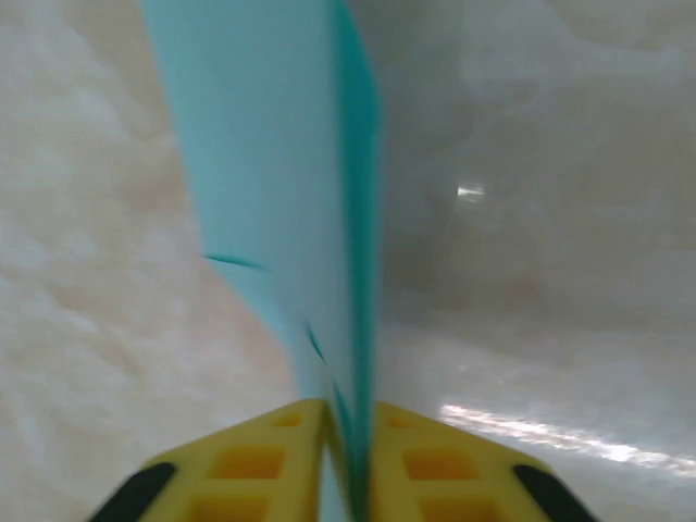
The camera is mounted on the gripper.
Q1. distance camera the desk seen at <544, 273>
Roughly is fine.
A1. 102 millimeters.

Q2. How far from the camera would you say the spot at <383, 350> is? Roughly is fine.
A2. 122 millimeters.

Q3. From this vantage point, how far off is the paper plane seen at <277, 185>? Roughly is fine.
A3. 120 millimeters.

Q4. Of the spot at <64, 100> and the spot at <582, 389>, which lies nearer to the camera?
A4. The spot at <582, 389>.

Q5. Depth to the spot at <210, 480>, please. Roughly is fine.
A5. 60 millimeters.

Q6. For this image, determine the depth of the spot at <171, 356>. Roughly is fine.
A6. 153 millimeters.

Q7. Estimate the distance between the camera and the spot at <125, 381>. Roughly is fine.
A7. 166 millimeters.

